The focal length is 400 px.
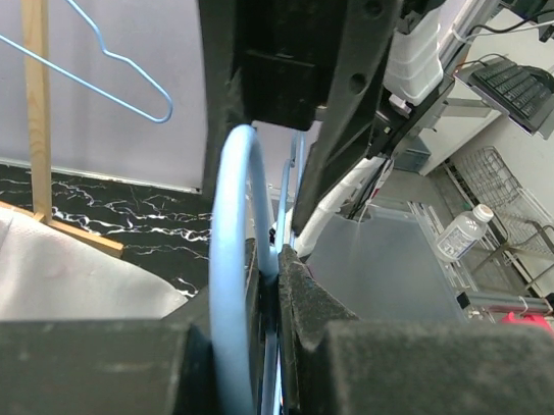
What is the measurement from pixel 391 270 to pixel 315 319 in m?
0.856

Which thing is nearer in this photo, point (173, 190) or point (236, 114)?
point (236, 114)

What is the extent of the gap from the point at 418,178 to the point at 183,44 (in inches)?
97.86

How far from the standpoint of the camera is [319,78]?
0.738ft

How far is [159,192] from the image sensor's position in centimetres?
81.8

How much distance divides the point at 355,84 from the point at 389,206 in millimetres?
907

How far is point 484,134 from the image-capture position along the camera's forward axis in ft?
9.192

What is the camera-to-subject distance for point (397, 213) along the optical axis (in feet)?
3.461

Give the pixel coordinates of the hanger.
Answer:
(229, 278)

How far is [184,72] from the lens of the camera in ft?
2.291

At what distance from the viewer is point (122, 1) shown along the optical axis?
600mm

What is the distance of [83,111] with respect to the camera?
724 mm

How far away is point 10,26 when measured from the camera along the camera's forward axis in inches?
23.79

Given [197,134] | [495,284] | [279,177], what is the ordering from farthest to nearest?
1. [495,284]
2. [279,177]
3. [197,134]

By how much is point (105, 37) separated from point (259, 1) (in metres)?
0.534

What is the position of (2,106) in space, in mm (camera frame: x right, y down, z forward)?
(-492, -181, 702)

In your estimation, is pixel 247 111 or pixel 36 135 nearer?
pixel 247 111

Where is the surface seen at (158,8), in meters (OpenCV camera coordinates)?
(-0.185, -0.312, 0.615)
